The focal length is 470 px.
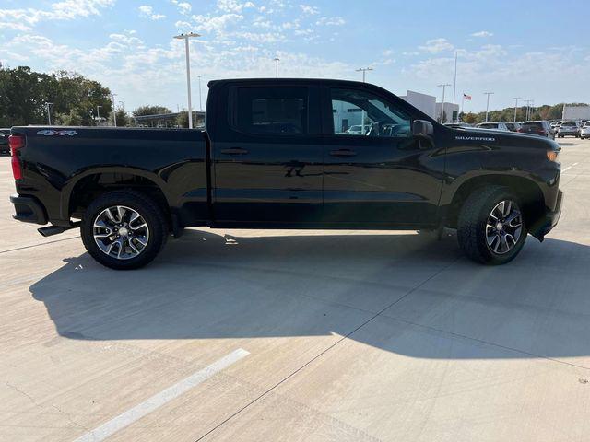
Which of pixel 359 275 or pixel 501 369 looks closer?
pixel 501 369

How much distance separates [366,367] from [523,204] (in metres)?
3.36

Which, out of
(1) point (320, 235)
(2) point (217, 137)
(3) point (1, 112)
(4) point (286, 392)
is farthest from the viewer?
(3) point (1, 112)

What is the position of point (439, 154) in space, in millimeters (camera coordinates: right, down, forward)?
(1545, -716, 5035)

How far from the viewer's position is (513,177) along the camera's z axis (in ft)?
17.2

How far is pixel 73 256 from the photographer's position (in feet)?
19.0

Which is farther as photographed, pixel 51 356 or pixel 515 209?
pixel 515 209

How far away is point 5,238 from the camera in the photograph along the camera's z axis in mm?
6621

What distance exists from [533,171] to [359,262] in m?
2.15

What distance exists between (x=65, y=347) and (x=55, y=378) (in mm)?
434

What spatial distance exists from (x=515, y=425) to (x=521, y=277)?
272cm

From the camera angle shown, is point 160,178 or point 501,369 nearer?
point 501,369

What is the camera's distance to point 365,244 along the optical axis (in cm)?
631

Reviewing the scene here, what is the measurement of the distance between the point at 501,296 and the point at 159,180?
3.61 m

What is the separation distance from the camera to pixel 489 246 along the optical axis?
5.15m

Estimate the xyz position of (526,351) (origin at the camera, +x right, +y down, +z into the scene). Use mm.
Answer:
(1652, 929, 3350)

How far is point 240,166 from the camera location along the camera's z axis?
16.3ft

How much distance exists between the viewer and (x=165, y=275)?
500 centimetres

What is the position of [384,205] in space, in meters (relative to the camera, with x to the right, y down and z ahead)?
(0.97, -0.16, 5.08)

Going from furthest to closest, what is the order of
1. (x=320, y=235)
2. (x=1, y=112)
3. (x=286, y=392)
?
1. (x=1, y=112)
2. (x=320, y=235)
3. (x=286, y=392)

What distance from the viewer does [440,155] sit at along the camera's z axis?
504cm

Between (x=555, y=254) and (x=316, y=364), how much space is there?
4.06 m

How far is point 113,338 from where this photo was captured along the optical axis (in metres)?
3.56
